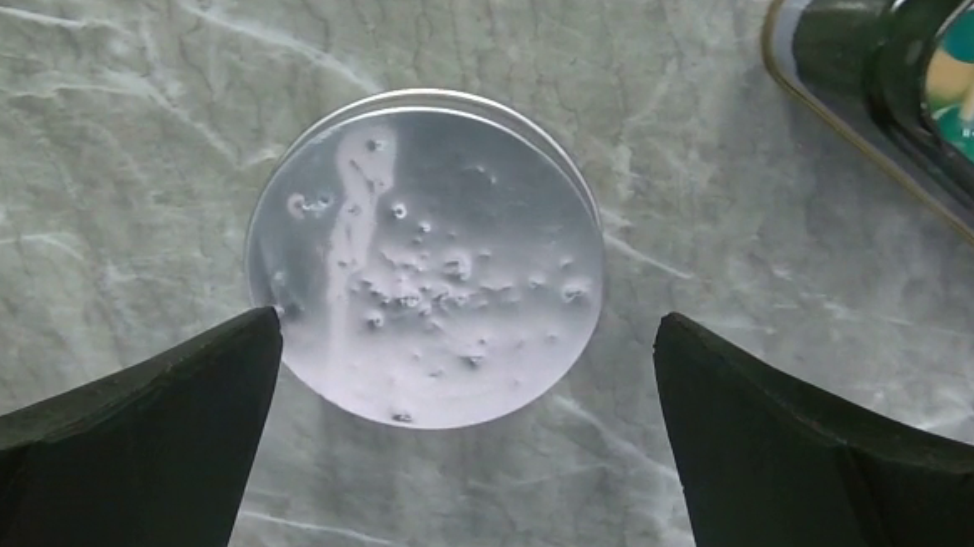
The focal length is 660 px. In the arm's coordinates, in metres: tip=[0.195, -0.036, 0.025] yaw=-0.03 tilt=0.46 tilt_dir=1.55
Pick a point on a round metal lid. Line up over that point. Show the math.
Round metal lid: pixel (425, 246)
Spot straight below the gripper: (461, 325)
Error right in the picture ≈ -0.007 m
Error up in the picture ≈ 0.024 m
Picture right, in the arm's axes = (cos(yaw), sin(yaw)) = (cos(-0.03), sin(-0.03)) = (1.000, -0.030)
Picture up, in the arm's axes = (-sin(yaw), cos(yaw)) = (0.030, 1.000)
Move = error right × picture right + error up × picture up = -0.007 × (1.000, -0.030) + 0.024 × (0.030, 1.000) = (-0.006, 0.024) m
Goal = tip + move = (0.195, -0.036) + (-0.006, 0.024) = (0.189, -0.012) m
Length of the move = √((-0.006)² + 0.024²) = 0.025 m
Lined up to begin with (within 0.02 m)? 0.025 ≥ 0.02, so no
